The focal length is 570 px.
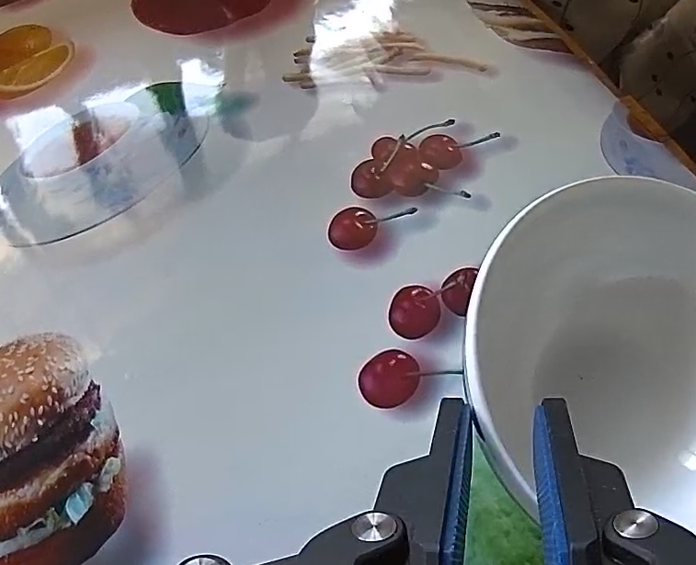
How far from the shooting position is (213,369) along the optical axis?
18.3cm

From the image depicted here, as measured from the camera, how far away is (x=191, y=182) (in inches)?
8.55

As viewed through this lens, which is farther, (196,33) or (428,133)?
(196,33)

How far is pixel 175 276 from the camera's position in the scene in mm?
198

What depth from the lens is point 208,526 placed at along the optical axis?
16.0 cm

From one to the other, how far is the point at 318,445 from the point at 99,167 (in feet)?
0.48

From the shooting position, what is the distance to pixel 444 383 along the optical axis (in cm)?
18.1

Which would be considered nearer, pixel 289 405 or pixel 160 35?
pixel 289 405

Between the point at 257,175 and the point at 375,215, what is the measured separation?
0.164 feet

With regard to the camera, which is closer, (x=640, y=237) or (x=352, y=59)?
(x=640, y=237)

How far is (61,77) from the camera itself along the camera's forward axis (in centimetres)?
24.7

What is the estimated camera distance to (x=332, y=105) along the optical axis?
0.778 feet

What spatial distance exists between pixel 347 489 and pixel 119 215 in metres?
0.13

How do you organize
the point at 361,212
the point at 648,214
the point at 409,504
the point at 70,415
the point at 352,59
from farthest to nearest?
1. the point at 352,59
2. the point at 361,212
3. the point at 70,415
4. the point at 648,214
5. the point at 409,504

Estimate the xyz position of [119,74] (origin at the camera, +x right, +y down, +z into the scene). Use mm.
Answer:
(-116, -96, 246)

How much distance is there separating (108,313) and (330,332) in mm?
82

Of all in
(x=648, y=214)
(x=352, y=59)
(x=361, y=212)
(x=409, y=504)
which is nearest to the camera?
(x=409, y=504)

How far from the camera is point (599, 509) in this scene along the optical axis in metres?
0.08

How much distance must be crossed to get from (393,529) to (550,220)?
0.313 ft

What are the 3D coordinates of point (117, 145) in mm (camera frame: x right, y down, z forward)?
(-102, -57, 226)

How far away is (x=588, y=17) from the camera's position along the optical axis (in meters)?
0.38

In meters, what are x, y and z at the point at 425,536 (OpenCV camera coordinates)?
(0.010, 0.037, 0.077)
